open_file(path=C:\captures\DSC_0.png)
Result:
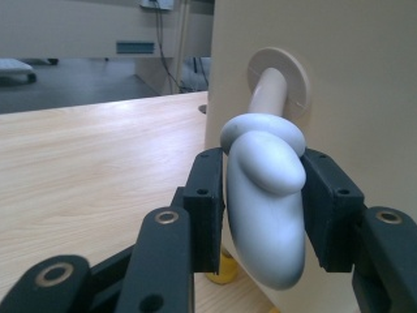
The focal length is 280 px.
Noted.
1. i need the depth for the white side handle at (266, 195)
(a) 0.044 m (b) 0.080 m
(b)
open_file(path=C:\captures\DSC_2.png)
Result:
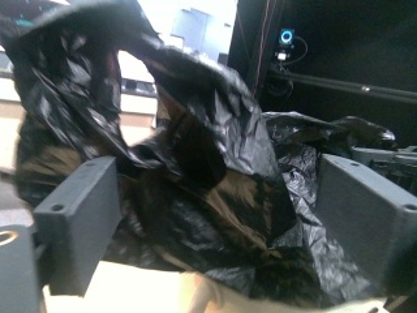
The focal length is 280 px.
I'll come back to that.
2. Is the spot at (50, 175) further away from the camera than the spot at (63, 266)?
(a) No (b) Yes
(b)
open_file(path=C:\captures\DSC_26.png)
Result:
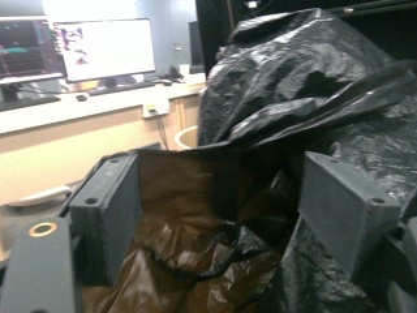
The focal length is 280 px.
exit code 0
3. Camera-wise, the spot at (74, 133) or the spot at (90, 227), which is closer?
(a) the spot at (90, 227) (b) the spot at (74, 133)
(a)
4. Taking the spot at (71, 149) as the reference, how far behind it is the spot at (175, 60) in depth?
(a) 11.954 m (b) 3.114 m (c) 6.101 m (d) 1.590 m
(d)
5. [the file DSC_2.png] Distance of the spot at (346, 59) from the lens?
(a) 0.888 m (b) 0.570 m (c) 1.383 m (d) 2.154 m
(c)
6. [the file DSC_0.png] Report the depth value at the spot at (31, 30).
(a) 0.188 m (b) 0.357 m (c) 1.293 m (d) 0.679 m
(c)
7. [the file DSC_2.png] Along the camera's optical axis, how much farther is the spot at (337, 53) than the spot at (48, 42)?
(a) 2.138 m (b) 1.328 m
(b)
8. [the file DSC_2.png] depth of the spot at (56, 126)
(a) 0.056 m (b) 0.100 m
(b)
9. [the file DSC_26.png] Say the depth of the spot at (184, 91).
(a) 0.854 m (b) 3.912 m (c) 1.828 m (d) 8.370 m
(c)
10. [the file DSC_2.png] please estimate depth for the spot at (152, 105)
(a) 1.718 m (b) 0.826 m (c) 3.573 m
(a)
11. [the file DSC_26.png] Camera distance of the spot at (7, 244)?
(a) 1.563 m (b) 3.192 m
(a)
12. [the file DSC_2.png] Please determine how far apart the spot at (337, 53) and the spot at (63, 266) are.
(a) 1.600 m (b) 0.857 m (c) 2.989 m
(a)
